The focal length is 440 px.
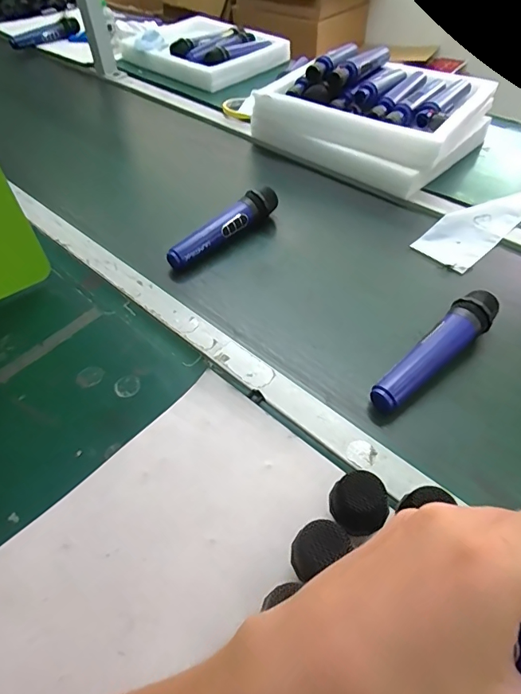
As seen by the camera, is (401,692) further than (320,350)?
No

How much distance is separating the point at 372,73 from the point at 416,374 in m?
0.67

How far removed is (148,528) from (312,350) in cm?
27.2

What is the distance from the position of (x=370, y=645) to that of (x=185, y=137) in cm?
111.6

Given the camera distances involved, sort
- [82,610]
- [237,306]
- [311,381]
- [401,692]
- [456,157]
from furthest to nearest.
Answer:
[456,157] > [237,306] > [311,381] > [82,610] > [401,692]

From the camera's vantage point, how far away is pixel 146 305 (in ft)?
1.91

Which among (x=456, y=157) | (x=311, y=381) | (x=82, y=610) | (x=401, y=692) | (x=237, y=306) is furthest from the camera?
(x=456, y=157)

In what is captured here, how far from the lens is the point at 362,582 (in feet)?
0.52

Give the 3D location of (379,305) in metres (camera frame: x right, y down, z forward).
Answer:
(0.161, -0.056, 0.597)

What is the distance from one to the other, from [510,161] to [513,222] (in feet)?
0.88

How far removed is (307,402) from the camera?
1.573ft

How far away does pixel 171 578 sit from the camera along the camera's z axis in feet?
1.24

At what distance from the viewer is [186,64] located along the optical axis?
3.583 ft

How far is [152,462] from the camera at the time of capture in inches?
17.30

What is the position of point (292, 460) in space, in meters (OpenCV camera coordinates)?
(0.032, 0.111, 0.435)

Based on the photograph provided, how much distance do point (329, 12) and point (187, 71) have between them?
148.4 cm

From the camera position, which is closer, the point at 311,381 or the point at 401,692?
the point at 401,692

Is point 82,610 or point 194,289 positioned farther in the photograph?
point 194,289

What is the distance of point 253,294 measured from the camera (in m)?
0.60

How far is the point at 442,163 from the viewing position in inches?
29.25

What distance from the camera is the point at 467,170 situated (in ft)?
2.85

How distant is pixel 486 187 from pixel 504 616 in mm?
884

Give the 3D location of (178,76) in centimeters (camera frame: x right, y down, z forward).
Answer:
(-20.5, -67.6, 110.4)
